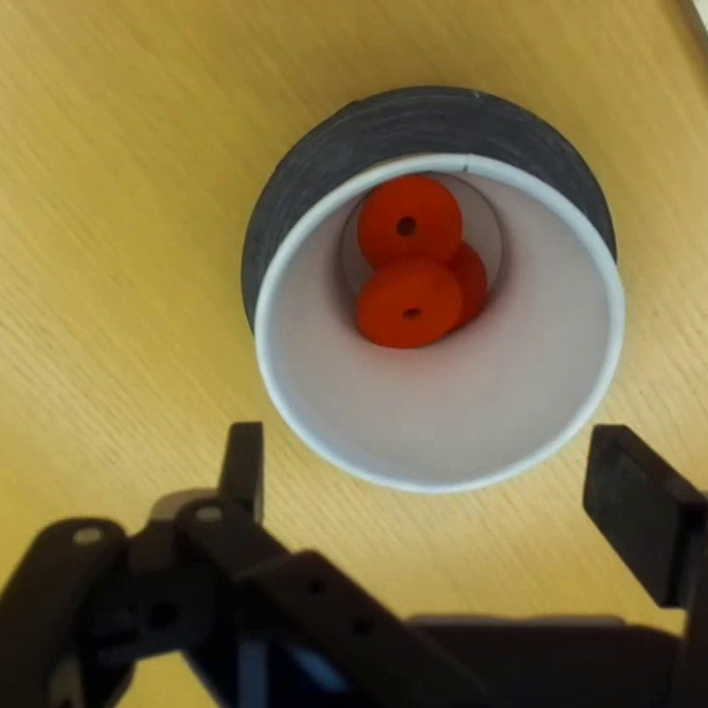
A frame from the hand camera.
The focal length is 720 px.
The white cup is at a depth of 0.22 m.
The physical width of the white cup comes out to 0.09 m.
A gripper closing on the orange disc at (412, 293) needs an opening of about 0.04 m.
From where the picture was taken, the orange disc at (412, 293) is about 0.24 m away.
